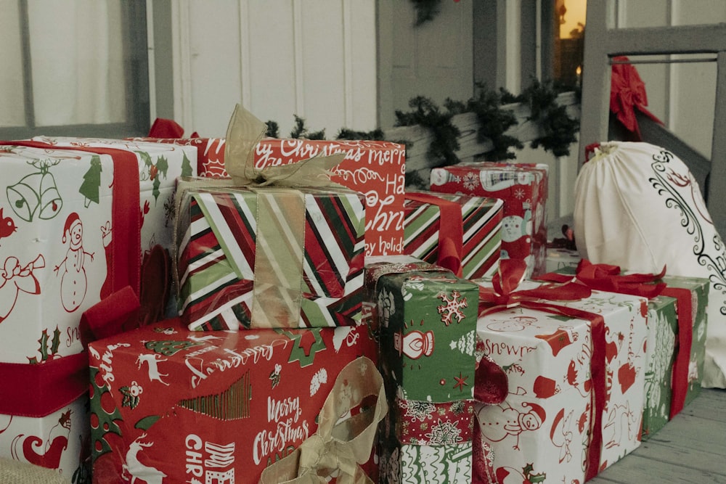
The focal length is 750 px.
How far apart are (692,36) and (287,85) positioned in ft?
3.68

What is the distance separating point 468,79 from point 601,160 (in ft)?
5.88

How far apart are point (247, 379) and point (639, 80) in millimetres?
2126

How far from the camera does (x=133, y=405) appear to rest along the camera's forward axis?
0.82m

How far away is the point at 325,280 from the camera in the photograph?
0.93 meters

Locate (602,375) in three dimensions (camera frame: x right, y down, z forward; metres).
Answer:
(0.36, 0.20, 1.12)

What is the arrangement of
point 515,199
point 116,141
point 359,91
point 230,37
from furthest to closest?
1. point 359,91
2. point 230,37
3. point 515,199
4. point 116,141

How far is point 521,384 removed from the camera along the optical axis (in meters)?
1.02

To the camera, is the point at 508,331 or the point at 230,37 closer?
the point at 508,331

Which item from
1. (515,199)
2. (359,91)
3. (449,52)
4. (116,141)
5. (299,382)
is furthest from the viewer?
(449,52)

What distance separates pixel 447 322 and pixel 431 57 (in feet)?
7.25

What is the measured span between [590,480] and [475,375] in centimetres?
28

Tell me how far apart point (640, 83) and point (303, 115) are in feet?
3.74

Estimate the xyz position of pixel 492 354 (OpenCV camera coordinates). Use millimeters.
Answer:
(178, 154, 1034)

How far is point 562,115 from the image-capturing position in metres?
2.51

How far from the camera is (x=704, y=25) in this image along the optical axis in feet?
6.70

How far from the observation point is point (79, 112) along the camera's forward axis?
1.60 metres

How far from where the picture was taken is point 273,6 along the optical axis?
81.8 inches

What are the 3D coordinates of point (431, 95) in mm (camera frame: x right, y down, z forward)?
(274, -586, 3012)

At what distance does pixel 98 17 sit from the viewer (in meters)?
1.62

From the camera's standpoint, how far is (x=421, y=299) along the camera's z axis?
3.05 feet

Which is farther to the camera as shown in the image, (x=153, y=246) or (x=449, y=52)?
(x=449, y=52)

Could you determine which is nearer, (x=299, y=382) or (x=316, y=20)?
(x=299, y=382)
